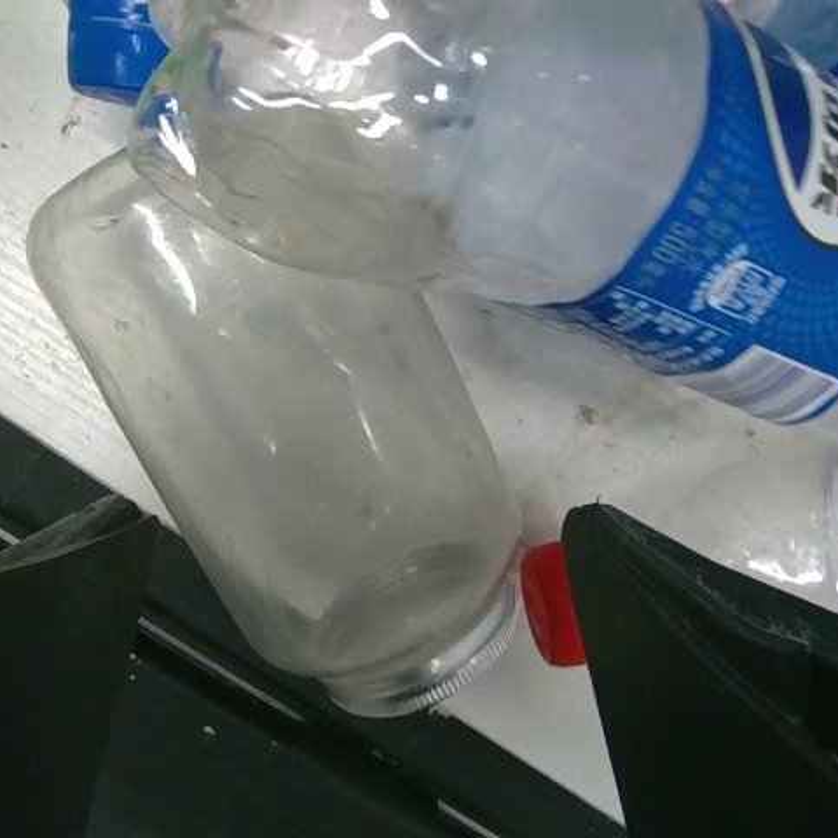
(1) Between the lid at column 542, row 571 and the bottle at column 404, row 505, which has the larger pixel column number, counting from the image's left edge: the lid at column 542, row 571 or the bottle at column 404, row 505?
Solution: the lid
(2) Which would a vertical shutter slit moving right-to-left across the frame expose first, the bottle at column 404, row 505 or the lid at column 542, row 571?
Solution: the lid
